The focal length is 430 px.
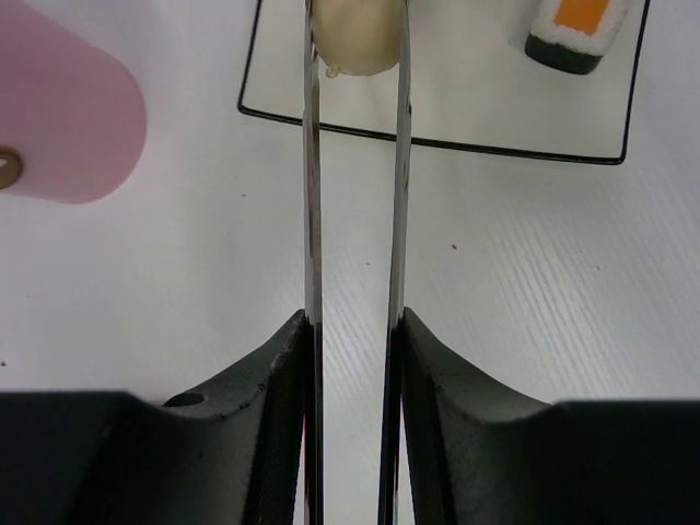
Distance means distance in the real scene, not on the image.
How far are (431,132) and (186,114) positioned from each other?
157mm

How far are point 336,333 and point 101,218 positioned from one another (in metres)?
0.18

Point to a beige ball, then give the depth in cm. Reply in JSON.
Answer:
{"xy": [356, 38], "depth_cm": 14.5}

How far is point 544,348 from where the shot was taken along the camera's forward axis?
0.821 ft

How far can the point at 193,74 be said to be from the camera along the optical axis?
274 mm

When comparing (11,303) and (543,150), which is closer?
(543,150)

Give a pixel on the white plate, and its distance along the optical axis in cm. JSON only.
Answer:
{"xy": [438, 143], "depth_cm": 24.8}

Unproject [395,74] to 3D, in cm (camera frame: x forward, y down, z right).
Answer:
(25.1, -11.1, 2.3)

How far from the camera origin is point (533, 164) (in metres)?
0.25

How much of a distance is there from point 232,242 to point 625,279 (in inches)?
9.30

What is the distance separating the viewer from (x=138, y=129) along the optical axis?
0.27 m

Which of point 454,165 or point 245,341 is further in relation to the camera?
point 245,341

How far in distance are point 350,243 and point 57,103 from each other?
16.8 cm

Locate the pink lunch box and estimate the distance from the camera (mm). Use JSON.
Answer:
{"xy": [66, 120], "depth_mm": 218}

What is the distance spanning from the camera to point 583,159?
0.769ft

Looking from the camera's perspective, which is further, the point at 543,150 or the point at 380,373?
the point at 380,373

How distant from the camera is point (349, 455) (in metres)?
0.27

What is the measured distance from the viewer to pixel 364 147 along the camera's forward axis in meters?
0.26

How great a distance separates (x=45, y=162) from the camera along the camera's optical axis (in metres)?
0.22

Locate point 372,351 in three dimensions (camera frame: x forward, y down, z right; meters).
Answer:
(0.264, 0.054, 0.010)
